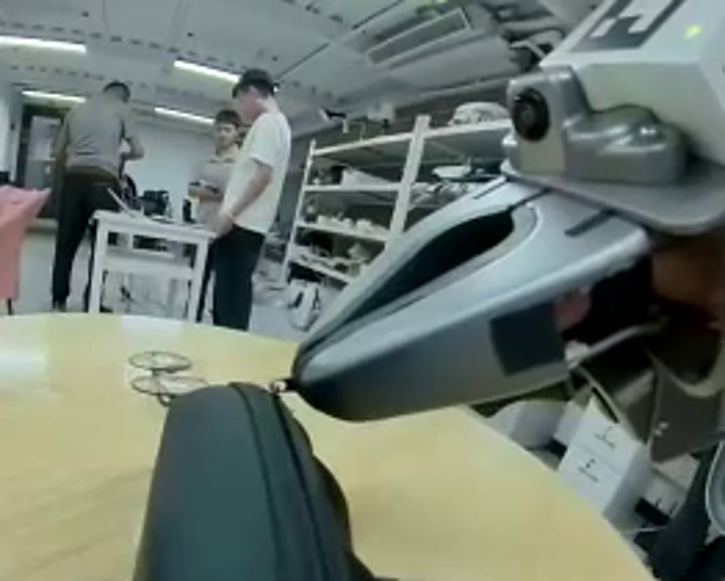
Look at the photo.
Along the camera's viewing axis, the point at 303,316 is 3.99 metres out.
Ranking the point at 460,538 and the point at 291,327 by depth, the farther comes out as the point at 291,327.
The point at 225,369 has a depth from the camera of 0.38 metres.
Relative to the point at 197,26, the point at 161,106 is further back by 1.26 metres.
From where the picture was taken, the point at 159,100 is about 5.31 metres away.
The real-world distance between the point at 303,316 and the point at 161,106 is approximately 3.83 metres.
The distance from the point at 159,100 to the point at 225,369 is 6.22 metres.
